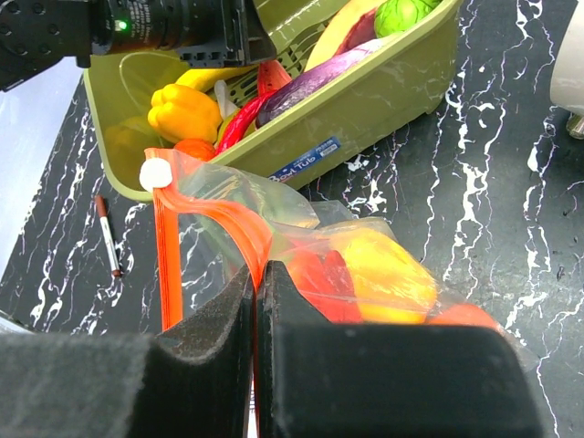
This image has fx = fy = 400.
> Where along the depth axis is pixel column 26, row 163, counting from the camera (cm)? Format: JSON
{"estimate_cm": 70.8}
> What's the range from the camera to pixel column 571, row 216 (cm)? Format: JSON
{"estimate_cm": 37.1}
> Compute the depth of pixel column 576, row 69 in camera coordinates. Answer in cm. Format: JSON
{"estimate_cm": 27.9}
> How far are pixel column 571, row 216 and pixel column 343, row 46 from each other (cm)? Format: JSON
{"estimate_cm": 29.4}
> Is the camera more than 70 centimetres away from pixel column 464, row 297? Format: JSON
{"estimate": false}
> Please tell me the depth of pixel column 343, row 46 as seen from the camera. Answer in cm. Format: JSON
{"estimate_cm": 45.9}
